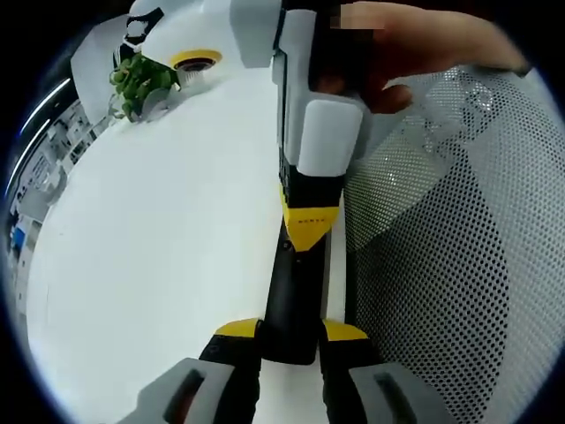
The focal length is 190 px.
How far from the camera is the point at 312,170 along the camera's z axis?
2.72 inches

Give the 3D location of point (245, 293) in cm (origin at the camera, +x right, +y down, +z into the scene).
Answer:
(-3.7, 5.3, 13.7)

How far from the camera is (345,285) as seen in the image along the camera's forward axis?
14.0 centimetres

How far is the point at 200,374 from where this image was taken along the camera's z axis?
48 mm

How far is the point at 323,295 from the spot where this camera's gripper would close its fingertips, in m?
0.03

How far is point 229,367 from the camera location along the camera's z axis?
5.5 cm

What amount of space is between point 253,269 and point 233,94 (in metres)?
0.47

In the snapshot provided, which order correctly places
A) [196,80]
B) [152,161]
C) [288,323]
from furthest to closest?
[196,80] → [152,161] → [288,323]

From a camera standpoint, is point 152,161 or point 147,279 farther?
point 152,161

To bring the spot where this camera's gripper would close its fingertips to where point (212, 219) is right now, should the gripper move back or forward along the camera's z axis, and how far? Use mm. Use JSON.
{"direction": "forward", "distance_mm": 50}

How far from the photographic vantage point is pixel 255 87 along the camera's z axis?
40.4 centimetres

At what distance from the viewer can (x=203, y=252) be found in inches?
6.15

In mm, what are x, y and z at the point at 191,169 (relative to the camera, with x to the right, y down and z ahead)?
(-138, -78, 218)

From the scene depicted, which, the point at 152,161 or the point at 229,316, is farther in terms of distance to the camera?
the point at 152,161

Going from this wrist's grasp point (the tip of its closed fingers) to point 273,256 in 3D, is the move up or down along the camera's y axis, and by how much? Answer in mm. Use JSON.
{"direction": "up", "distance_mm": 26}

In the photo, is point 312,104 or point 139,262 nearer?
point 312,104

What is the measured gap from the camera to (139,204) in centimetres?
19.0

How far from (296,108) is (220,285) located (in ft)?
0.45

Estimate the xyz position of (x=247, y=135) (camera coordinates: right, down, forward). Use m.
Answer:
(-0.068, -0.138, 0.254)

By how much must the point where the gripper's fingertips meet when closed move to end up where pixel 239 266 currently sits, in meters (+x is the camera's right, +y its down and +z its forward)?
(-0.042, -0.017, 0.025)

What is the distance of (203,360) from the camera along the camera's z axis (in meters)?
0.06

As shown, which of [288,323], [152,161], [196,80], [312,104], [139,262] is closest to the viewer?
[312,104]

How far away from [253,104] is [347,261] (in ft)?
1.17

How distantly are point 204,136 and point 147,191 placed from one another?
0.433 ft

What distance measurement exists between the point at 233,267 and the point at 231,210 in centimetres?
6.0

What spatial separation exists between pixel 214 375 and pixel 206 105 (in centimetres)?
50.2

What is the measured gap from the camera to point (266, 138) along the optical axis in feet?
0.81
